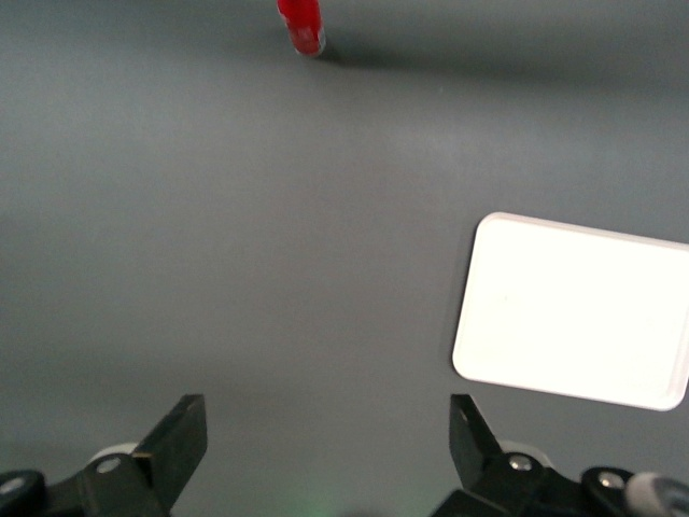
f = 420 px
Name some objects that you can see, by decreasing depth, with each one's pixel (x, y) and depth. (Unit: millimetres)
white rectangular tray: [548, 306]; 646 mm
red marker: [303, 19]; 522 mm

